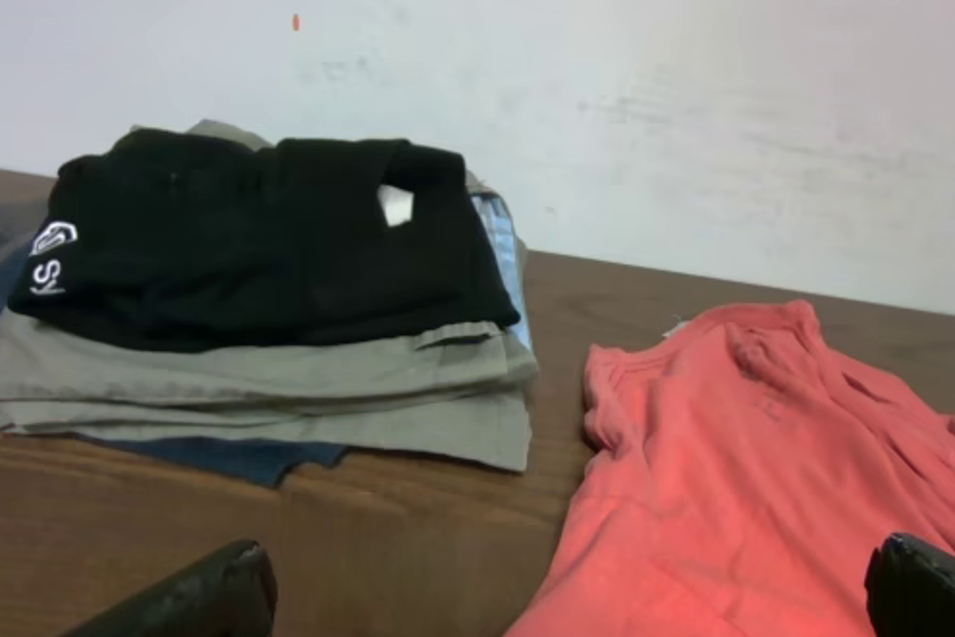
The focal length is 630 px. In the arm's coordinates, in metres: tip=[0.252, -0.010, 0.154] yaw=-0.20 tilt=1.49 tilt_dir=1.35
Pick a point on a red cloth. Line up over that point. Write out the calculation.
Red cloth: pixel (782, 456)
Going straight down, the gripper lands: below the image
Offset right in the image ≈ 0.168 m
Offset up in the image ≈ 0.243 m
Image right, in the arm's axes = (cos(yaw), sin(yaw)) = (cos(-0.20), sin(-0.20)) = (0.980, -0.199)
Image up, in the arm's axes = (-sin(yaw), cos(yaw)) = (0.199, 0.980)
Move = offset right * image right + offset up * image up = 0.168 * (0.980, -0.199) + 0.243 * (0.199, 0.980) = (0.213, 0.205) m
Goal = tip + move = (0.252, -0.010) + (0.213, 0.205) = (0.465, 0.195) m
Length of the move = sqrt(0.213^2 + 0.205^2) = 0.296 m
Lined up before the move (within 0.02 m)? 0.296 >= 0.02, so no
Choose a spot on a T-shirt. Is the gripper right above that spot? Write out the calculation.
T-shirt: pixel (215, 244)
Going straight down, the gripper lands: below the image
Offset right in the image ≈ -0.171 m
Offset up in the image ≈ 0.235 m
Image right, in the arm's axes = (cos(yaw), sin(yaw)) = (cos(-0.20), sin(-0.20)) = (0.980, -0.199)
Image up, in the arm's axes = (-sin(yaw), cos(yaw)) = (0.199, 0.980)
Move = offset right * image right + offset up * image up = -0.171 * (0.980, -0.199) + 0.235 * (0.199, 0.980) = (-0.121, 0.264) m
Goal = tip + move = (0.252, -0.010) + (-0.121, 0.264) = (0.131, 0.254) m
Length of the move = sqrt((-0.121)^2 + 0.264^2) = 0.290 m
Lined up (within 0.02 m)? 0.290 >= 0.02, so no
